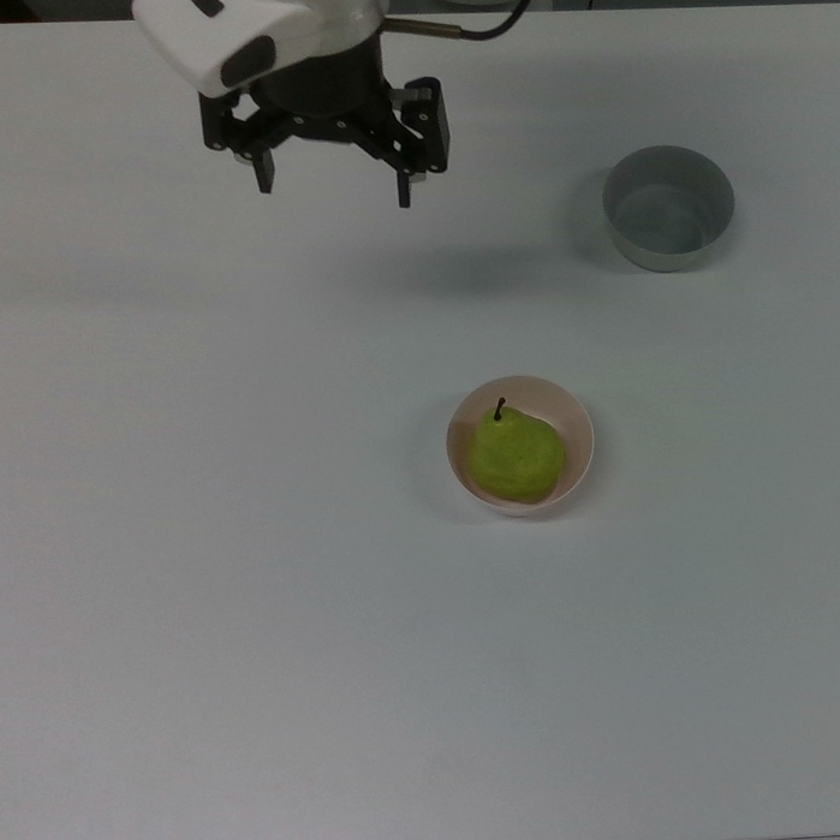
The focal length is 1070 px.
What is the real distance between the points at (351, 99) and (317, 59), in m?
0.037
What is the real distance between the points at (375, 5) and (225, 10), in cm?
7.8
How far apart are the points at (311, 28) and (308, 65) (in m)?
0.039
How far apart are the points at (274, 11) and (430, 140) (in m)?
0.154
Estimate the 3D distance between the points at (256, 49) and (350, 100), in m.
0.082
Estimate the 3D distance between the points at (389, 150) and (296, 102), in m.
0.082
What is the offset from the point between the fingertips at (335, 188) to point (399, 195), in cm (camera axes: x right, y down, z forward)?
4.6, 0.8, -1.4
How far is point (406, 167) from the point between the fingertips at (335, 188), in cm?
7.0
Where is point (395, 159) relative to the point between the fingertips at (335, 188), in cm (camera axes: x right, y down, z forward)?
4.9, -0.8, -5.0
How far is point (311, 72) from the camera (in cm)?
58.4
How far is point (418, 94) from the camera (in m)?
0.648
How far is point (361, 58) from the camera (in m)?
0.594
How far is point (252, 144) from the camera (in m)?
0.679
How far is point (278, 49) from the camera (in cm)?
54.6
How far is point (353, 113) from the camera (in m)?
0.650
